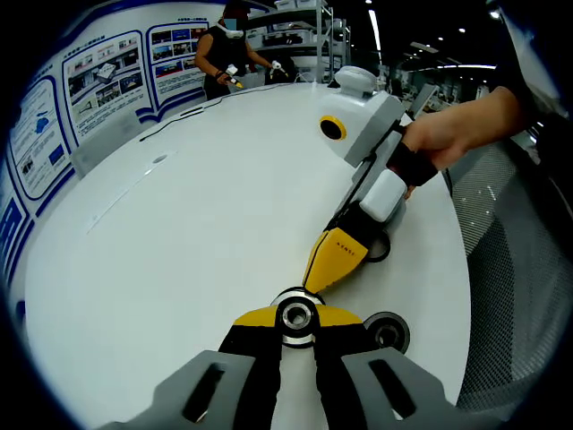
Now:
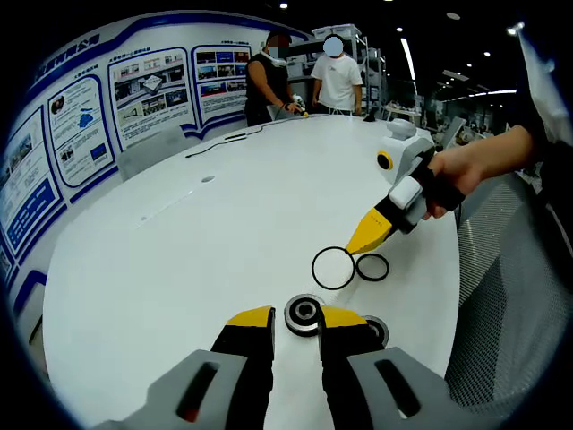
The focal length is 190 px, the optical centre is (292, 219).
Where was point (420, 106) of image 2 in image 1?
[384, 75]
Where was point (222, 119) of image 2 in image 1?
[179, 98]
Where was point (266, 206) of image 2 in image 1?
[227, 181]
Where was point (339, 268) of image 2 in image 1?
hidden
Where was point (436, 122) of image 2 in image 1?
[402, 90]
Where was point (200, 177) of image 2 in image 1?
[152, 159]
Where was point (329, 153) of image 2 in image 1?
[296, 118]
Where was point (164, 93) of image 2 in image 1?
[118, 80]
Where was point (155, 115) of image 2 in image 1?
[109, 104]
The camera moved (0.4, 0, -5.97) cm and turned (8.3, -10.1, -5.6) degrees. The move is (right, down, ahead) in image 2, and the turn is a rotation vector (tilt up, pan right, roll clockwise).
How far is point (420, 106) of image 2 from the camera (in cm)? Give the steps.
In image 1: (384, 75)
Lens distortion: too large to triangulate
Depth ~ 379.7 cm
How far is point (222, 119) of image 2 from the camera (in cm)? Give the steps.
In image 1: (179, 98)
Lens distortion: too large to triangulate
Depth ~ 211.3 cm
